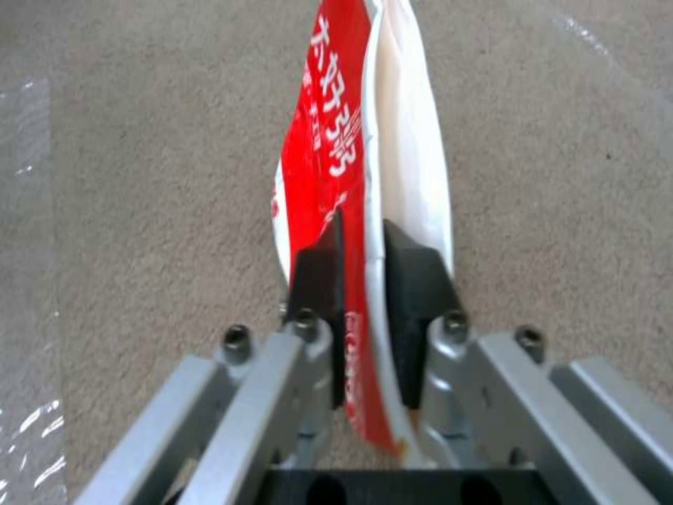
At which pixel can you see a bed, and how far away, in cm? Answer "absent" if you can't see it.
absent
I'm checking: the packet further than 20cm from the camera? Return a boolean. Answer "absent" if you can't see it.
False
